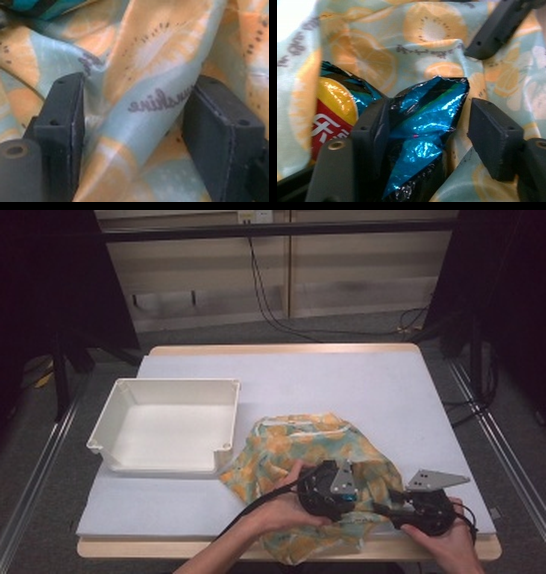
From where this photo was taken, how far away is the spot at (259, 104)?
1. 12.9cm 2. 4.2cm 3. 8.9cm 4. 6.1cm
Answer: 3. 8.9cm
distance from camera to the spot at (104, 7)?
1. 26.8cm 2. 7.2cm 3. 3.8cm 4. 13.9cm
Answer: 4. 13.9cm
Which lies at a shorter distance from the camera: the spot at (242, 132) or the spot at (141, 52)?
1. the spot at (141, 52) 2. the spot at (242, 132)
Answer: 2. the spot at (242, 132)
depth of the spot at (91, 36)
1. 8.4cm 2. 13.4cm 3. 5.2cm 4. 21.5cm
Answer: 2. 13.4cm
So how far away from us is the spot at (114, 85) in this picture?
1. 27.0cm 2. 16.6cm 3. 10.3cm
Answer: 3. 10.3cm
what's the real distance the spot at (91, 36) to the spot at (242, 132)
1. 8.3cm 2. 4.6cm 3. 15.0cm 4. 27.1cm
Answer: 1. 8.3cm
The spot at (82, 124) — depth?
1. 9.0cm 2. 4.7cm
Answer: 1. 9.0cm
